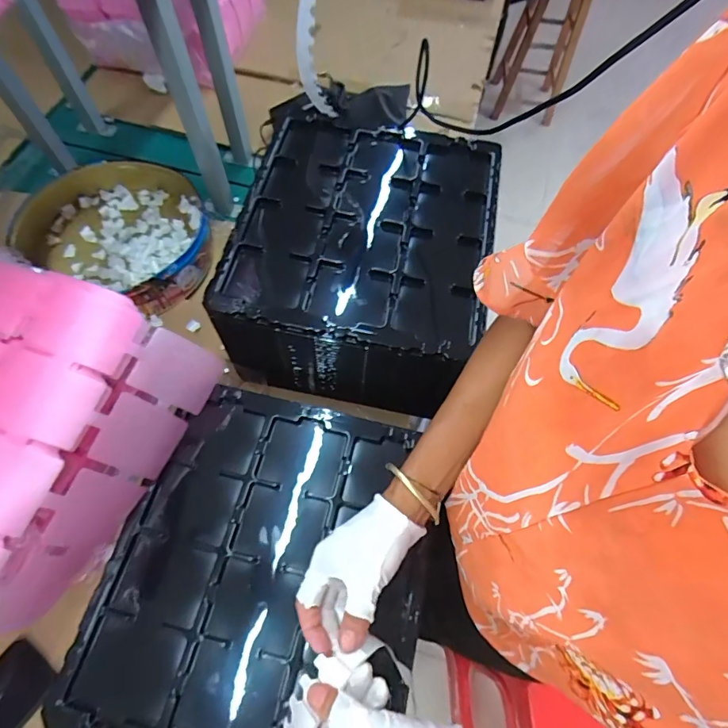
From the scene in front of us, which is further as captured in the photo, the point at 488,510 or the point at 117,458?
the point at 117,458

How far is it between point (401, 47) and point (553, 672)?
4.005 ft

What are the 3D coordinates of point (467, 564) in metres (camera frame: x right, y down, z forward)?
(0.099, 0.191, 0.430)

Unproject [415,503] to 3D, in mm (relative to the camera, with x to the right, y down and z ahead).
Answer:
(45, 124, 401)

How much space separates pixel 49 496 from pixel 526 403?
0.426m

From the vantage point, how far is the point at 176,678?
0.447 m

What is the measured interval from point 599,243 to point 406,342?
272mm

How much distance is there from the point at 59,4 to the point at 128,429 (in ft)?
3.081

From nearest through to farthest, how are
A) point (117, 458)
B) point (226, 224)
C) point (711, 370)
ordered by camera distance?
point (711, 370)
point (117, 458)
point (226, 224)

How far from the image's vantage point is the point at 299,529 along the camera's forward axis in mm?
519

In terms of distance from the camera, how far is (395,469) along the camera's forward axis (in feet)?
1.384

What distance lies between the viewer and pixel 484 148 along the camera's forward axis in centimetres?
66.0

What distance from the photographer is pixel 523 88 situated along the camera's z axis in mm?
2014

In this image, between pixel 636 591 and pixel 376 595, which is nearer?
pixel 636 591

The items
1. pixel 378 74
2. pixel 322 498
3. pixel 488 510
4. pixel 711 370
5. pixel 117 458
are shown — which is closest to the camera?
pixel 711 370

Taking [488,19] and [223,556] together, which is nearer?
[223,556]

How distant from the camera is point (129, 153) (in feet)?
2.955

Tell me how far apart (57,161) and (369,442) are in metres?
0.804

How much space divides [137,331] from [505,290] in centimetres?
38.0

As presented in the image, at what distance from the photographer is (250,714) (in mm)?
438

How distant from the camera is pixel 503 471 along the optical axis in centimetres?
33.4

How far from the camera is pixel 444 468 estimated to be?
1.350 feet

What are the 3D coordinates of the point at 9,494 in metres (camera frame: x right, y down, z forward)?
(-0.317, 0.117, 0.403)
